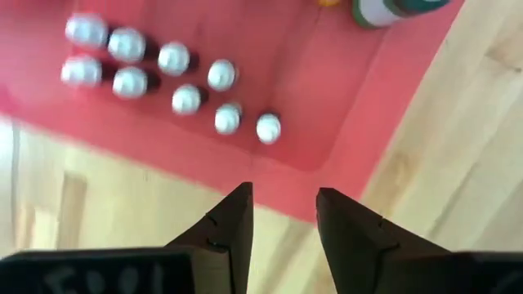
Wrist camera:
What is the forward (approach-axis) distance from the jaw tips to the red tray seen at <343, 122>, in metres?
0.123 metres
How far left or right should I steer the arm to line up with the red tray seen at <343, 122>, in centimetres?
5.7 centimetres to the right
